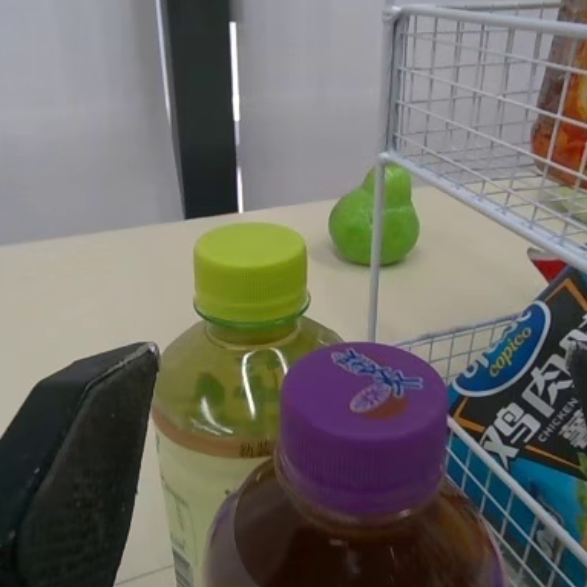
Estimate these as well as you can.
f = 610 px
From this photo, how wide is the cap seen at (365, 432)? I need it in centimeters. Digits only. 2.7
